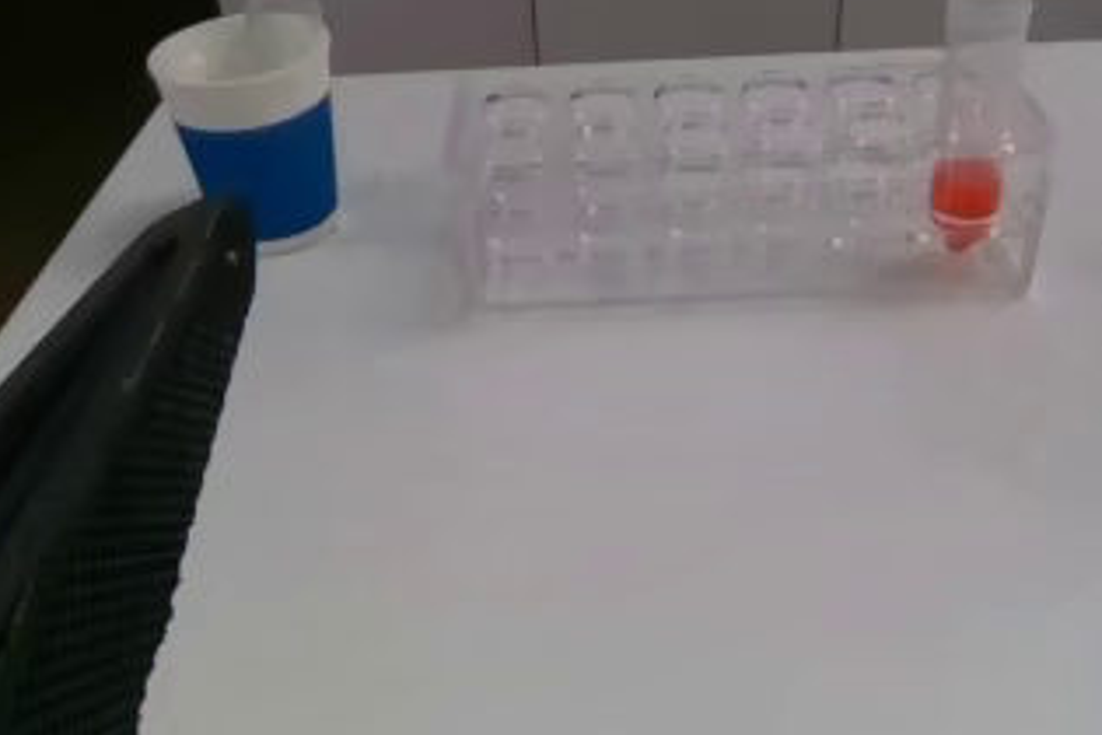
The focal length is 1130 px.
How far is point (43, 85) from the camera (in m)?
2.554
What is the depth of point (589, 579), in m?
0.357
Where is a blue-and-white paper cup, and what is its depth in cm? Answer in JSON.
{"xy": [243, 89], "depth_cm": 46.6}
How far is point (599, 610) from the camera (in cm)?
34.6
